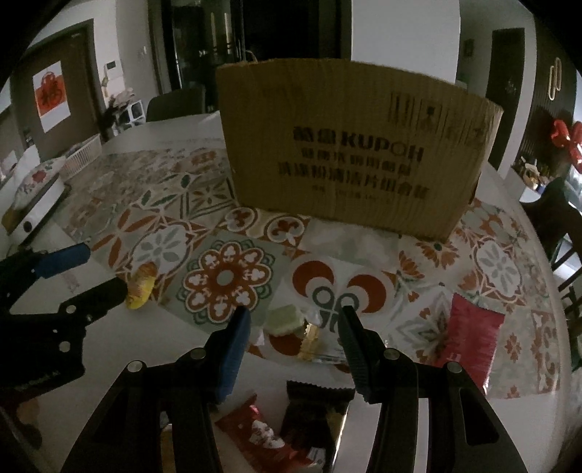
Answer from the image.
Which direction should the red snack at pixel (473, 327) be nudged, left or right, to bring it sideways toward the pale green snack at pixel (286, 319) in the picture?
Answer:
Left.
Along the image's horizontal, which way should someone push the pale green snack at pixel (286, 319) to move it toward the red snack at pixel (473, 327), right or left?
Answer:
Right.
